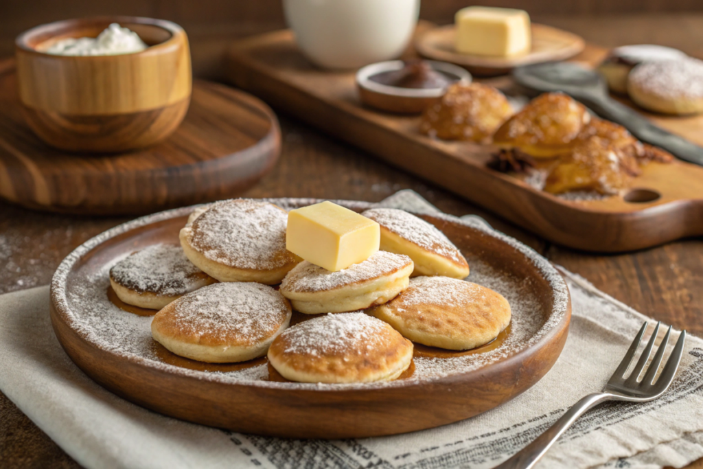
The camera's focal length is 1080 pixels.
Give me the depth of the wooden plate located at x=311, y=403.
=> 419 millimeters
Find the distance between the spot at pixel x=502, y=76 and the camera.
=> 863 millimeters
The mini pancake located at x=341, y=351 is less than 1000 millimeters from camera, true?
=> yes
I'm trying to figure out how much farther back the round wooden coaster located at x=499, y=65 is than the butter block located at x=331, y=235. Any idea?
=> 384 millimeters
How far is the star anise from where the picture was taken?
=> 655 millimeters
how far away is the small wooden bowl located at x=104, y=86 from the camera in this shot
=> 616 millimeters
Under 1800 millimeters from the camera, the spot at pixel x=308, y=104?
=> yes
